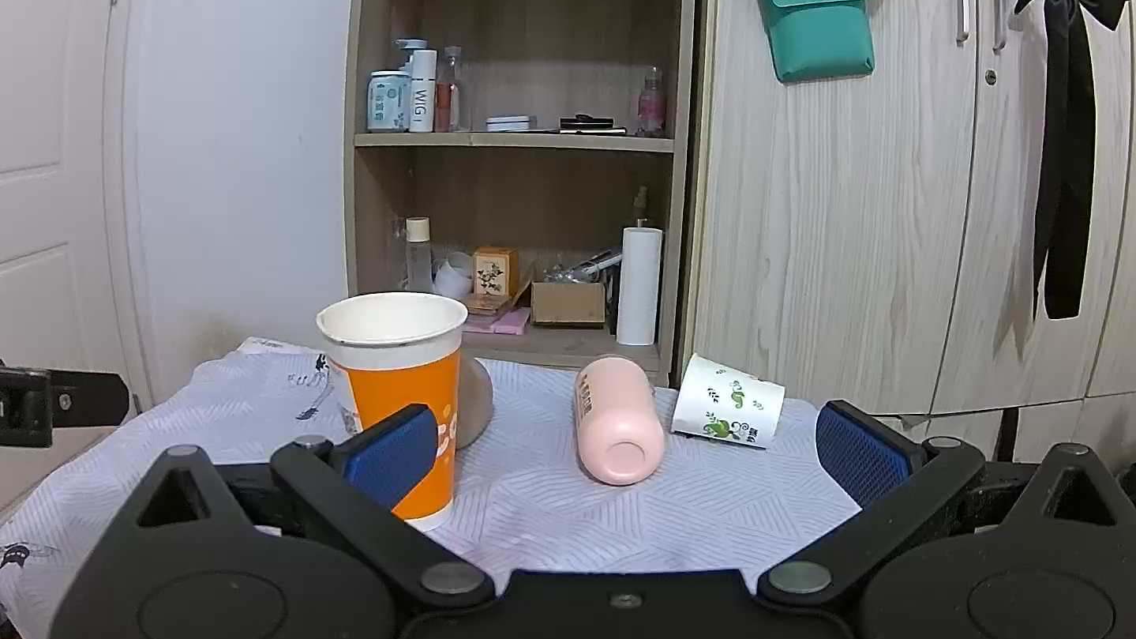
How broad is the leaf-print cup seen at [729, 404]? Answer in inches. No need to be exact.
Somewhere near 2 in.
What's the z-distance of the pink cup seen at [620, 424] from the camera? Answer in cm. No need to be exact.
Estimated at 39 cm.
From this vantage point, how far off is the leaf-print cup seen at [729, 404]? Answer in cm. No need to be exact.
The depth is 44 cm.
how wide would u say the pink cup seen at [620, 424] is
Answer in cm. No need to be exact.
6 cm
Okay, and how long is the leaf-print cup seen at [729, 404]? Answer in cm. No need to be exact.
Roughly 8 cm at its longest.
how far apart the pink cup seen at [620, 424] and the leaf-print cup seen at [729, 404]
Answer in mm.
Somewhere around 102 mm.
